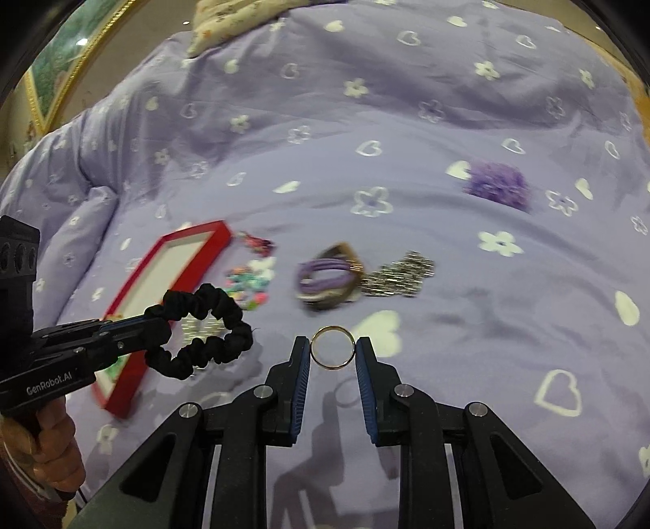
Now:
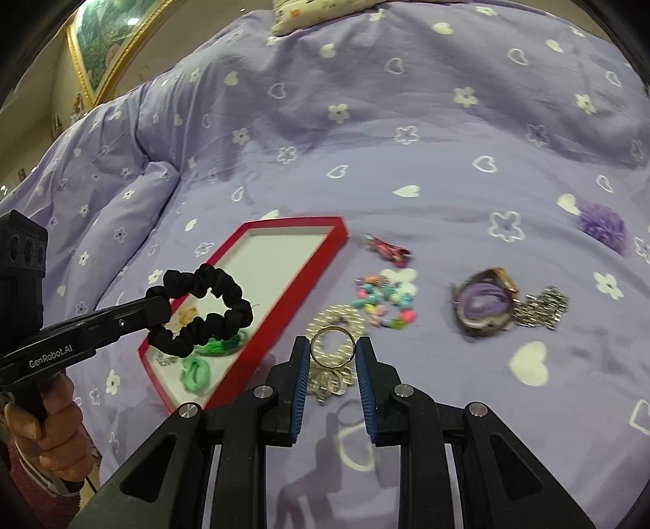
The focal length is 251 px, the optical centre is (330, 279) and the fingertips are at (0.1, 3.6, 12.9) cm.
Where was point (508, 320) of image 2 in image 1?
[351, 291]
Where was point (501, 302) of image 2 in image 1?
[342, 274]
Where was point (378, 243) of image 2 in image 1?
[248, 239]
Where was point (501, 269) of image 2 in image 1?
[345, 243]
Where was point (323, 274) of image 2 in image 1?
[207, 272]
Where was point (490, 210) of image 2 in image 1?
[356, 190]
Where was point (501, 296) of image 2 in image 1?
[342, 268]
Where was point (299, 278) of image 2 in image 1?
[180, 279]
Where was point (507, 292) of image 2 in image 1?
[348, 264]
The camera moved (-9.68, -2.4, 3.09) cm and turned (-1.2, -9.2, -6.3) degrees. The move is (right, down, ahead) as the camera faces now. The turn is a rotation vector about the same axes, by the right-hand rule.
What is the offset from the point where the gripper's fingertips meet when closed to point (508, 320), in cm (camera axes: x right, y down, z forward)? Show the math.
In image 1: (351, 291)
Lens distortion: too large to triangulate
Depth by eye ≈ 16.4 cm
Right of the camera ≈ 14.5 cm
Down from the camera ≈ 3.3 cm
From the fingertips = (right, down, depth) - fingertips = (14.5, 3.3, 16.4) - (0.1, 3.6, 12.9) = (14.4, -0.3, 3.5) cm
Would the fingertips close on that exact spot? no
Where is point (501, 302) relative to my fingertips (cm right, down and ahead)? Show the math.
In image 1: (342, 274)
Lens distortion: too large to triangulate
Depth by eye ≈ 17.1 cm
Right of the camera ≈ 14.2 cm
Down from the camera ≈ 1.9 cm
From the fingertips = (right, down, depth) - fingertips = (14.2, 1.9, 17.1) - (0.1, 3.6, 12.9) = (14.1, -1.7, 4.2) cm
Would the fingertips close on that exact spot? no
